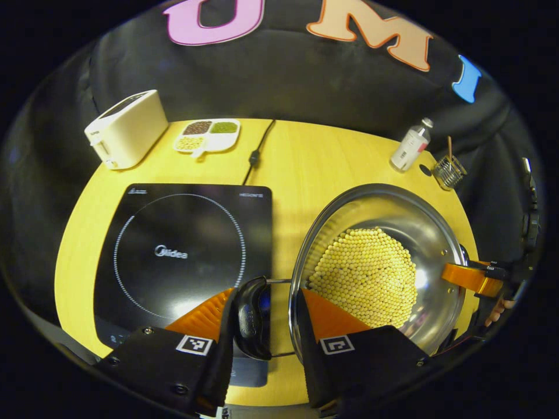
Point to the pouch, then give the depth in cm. This photo doesn't show any pouch.
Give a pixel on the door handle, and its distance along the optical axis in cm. No door handle in view, so I can't say.
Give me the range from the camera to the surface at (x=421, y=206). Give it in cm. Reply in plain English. Depth: 19.1 cm.
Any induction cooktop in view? yes
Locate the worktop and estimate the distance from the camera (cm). (x=296, y=163), 38.5 cm
